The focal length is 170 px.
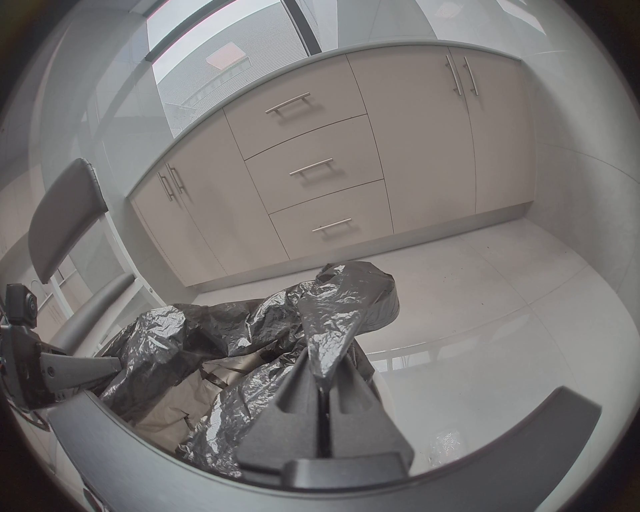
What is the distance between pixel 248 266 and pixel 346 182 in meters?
0.58

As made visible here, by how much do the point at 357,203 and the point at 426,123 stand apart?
0.37 metres

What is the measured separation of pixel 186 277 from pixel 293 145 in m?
0.96

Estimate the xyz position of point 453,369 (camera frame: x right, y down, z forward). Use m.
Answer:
(0.307, 0.258, 0.289)

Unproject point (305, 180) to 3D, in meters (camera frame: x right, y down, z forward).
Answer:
(-0.049, -0.265, 0.571)

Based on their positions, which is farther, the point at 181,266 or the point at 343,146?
the point at 181,266

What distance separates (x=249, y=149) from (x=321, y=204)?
328mm

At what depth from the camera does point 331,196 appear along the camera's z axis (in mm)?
597

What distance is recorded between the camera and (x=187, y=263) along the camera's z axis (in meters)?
0.83

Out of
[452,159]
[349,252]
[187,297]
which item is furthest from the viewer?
[187,297]

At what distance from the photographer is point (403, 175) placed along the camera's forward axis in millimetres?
528

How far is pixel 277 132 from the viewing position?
0.49 metres

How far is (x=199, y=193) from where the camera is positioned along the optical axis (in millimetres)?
614

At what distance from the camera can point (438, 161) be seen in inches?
19.07

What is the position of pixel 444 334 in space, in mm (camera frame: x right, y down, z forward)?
(325, 204, 368)

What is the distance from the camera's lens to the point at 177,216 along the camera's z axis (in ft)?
2.21

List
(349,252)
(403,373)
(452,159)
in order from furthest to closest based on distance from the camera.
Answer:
1. (349,252)
2. (452,159)
3. (403,373)

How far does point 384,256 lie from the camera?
2.436 ft

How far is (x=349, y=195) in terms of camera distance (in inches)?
23.16

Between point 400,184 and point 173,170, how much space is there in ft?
3.05

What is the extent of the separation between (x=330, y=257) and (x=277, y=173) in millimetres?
420

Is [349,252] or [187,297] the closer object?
[349,252]

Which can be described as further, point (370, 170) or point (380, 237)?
point (380, 237)
